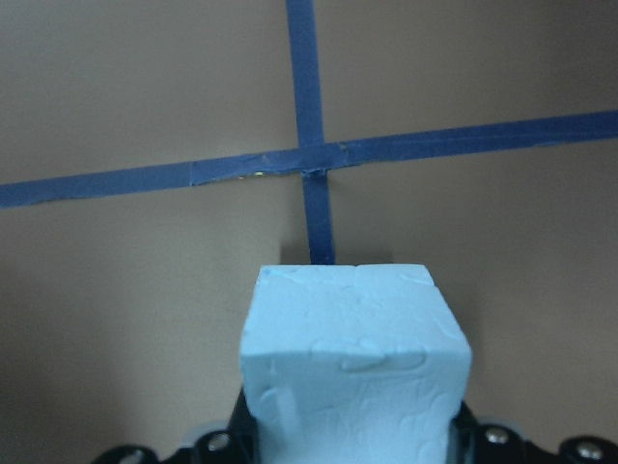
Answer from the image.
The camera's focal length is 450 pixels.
Question: distance camera the point at (137, 429)
Answer: Around 20.0 centimetres.

Question: What's the range from the camera to the point at (80, 168)?
Answer: 18.4 centimetres.

Question: Give me the range from the camera to the point at (597, 195).
Answer: 16.4 centimetres, roughly.

Question: Judge whether the point at (452, 30) lies more than 10 centimetres away from the camera. Write 1 for yes and 0 for no.
Answer: 1

Question: please estimate depth for the point at (55, 108)
Answer: The depth is 18.1 centimetres.

Question: Which of the point at (296, 214) and the point at (264, 310) is at the greater distance from the camera?
Answer: It would be the point at (296, 214).

